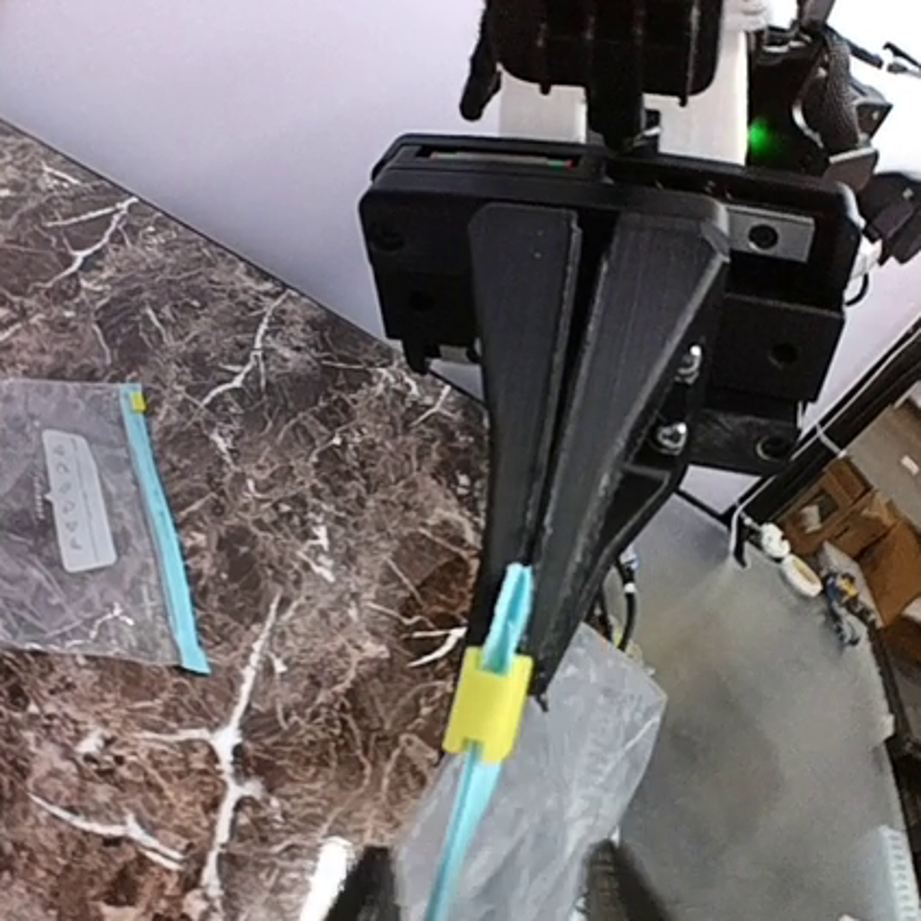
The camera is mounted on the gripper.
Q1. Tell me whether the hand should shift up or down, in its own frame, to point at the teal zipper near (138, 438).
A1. down

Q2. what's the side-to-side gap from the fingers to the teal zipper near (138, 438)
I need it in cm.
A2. left by 20.7 cm

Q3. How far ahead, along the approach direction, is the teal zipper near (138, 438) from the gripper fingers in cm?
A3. roughly 32.8 cm

